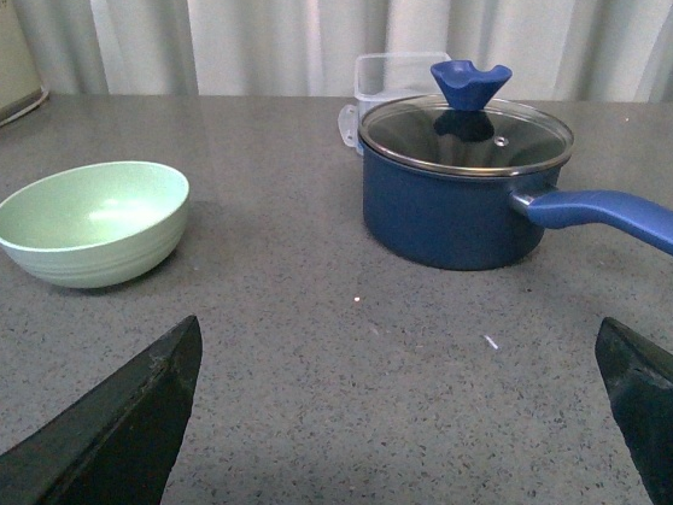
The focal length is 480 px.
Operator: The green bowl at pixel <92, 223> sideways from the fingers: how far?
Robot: 22.9 centimeters left
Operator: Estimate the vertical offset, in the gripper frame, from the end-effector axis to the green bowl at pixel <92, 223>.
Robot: 13.5 centimeters down
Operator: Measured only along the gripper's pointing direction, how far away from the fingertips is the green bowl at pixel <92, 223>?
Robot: 27.4 centimeters
